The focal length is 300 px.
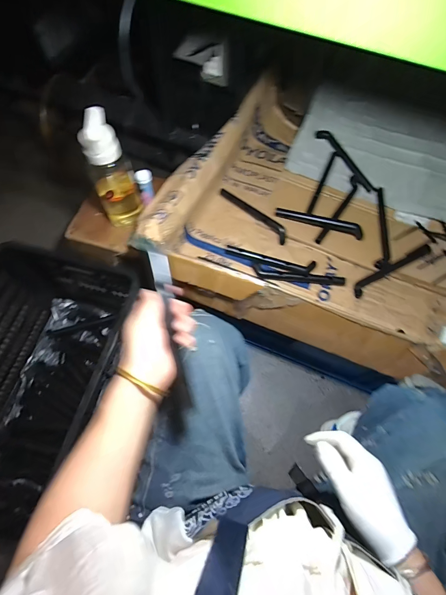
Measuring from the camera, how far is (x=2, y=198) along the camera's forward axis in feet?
3.485

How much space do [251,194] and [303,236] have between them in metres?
0.199

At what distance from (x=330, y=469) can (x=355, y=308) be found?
485mm

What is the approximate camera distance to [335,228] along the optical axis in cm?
79.8

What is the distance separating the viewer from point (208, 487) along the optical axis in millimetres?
465

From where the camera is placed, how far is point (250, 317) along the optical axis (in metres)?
0.713

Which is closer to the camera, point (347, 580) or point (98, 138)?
point (347, 580)

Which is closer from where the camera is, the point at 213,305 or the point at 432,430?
the point at 432,430

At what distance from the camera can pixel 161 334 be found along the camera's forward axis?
39.7cm

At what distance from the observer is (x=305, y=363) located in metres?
0.887

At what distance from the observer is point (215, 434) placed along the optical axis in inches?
18.83

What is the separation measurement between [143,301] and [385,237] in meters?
0.694

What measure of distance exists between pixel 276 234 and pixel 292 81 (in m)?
0.527

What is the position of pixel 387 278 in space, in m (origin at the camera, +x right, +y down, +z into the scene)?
(0.430, -0.049, 0.793)

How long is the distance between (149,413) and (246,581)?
194 millimetres

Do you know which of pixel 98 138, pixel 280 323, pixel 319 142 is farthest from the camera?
pixel 319 142

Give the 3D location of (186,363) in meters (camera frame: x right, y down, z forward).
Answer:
(-0.056, 0.101, 0.463)

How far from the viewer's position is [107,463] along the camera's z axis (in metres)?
0.333

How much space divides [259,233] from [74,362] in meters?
0.640

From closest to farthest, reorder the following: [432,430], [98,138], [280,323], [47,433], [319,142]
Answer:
[432,430] → [98,138] → [280,323] → [47,433] → [319,142]

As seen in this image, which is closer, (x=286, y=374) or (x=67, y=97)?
(x=286, y=374)

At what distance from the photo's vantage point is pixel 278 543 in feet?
0.805

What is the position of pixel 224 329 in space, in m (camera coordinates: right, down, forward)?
(0.003, 0.054, 0.509)
